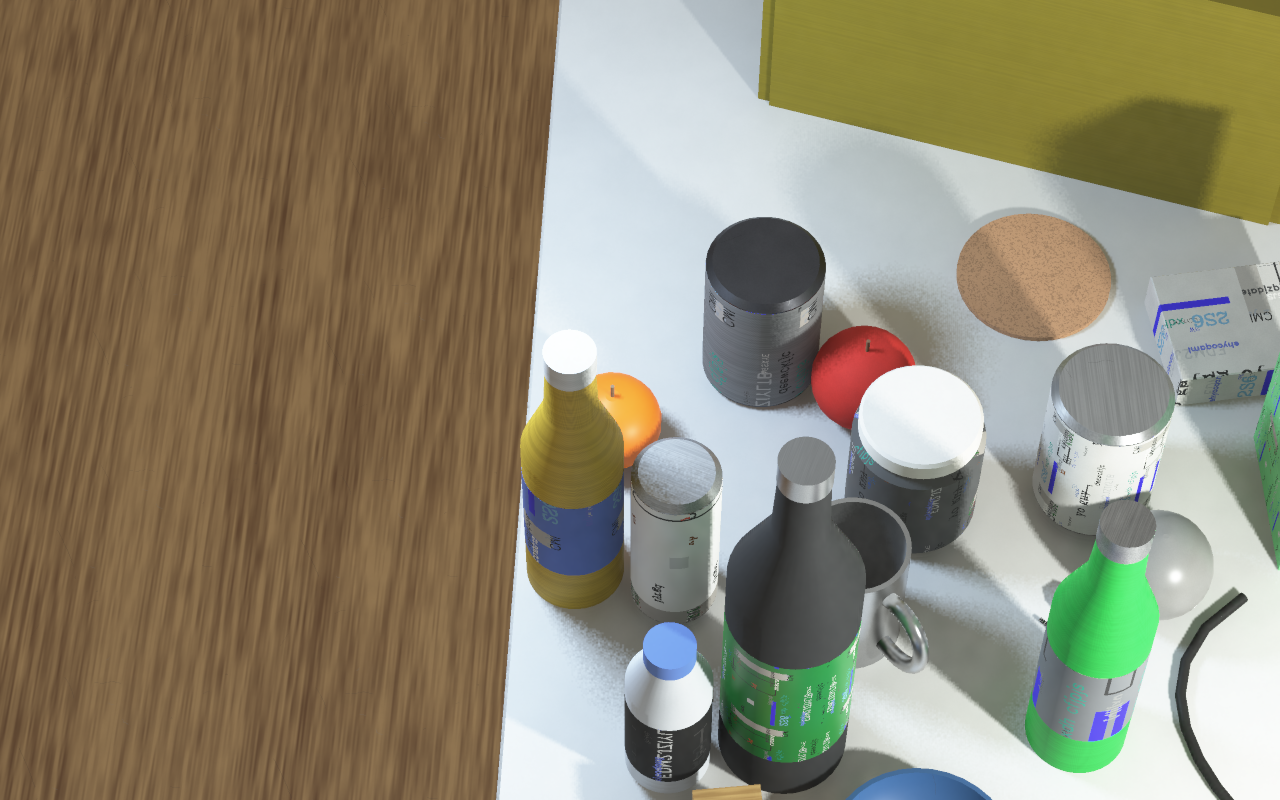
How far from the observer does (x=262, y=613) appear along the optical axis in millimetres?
2743

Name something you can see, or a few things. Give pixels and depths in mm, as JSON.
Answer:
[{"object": "coaster", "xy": [1033, 277], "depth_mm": 1998}, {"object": "bottle", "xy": [1096, 647], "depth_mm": 1682}]

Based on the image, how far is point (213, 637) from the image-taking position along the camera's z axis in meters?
2.729

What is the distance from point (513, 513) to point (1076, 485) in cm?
103.0

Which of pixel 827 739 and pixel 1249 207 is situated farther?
pixel 1249 207

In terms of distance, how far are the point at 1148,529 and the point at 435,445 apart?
1306 millimetres

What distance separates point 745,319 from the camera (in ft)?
6.117

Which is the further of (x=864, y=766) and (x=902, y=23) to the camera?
(x=902, y=23)

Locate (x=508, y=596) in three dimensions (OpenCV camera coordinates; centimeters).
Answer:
(-11.9, 17.7, 275.4)

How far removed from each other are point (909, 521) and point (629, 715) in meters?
0.226

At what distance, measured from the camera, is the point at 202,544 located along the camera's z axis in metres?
2.784

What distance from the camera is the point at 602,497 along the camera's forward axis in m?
1.766

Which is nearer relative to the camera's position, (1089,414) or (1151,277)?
(1089,414)

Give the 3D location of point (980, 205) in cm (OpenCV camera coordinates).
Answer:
(22.7, -13.0, 203.6)

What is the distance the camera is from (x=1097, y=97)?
1976 millimetres

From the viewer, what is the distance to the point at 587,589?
6.048 ft

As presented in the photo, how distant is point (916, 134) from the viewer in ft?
6.762

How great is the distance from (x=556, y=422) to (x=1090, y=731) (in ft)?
1.168
